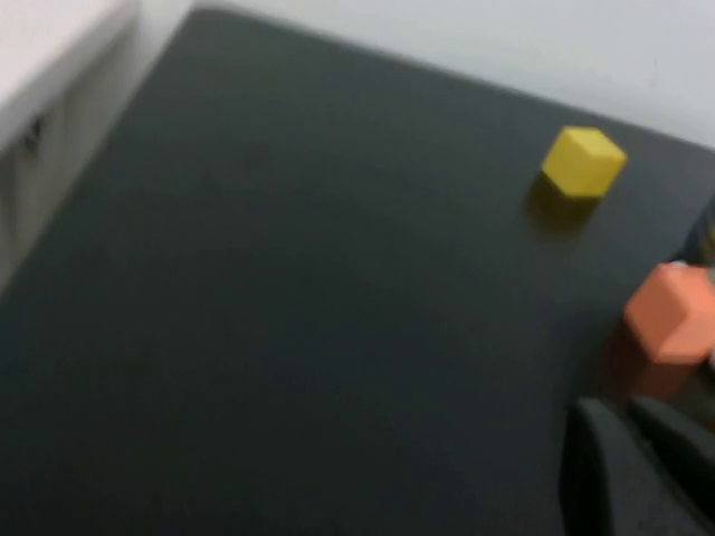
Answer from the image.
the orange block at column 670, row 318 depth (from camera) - 37 centimetres
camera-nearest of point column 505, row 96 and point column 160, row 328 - point column 160, row 328
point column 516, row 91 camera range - 66 centimetres
